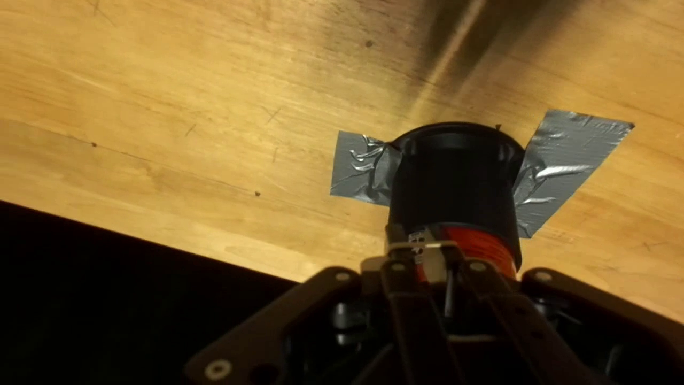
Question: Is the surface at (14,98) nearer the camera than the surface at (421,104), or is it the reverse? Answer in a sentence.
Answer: It looks like the surface at (421,104) is nearer.

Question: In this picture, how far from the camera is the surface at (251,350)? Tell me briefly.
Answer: Somewhere near 8.8 centimetres.

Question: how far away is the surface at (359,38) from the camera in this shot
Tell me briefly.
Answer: About 20.6 centimetres from the camera.

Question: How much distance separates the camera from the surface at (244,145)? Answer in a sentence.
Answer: The surface at (244,145) sits about 28.6 centimetres away.

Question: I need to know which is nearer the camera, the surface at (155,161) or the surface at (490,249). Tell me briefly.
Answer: The surface at (490,249), I think.

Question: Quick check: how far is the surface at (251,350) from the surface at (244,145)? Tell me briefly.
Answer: Around 21.6 centimetres.

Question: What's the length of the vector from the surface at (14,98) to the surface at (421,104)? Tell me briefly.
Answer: 29.0 centimetres

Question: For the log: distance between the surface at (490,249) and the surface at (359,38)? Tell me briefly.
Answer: Estimated: 13.0 centimetres.

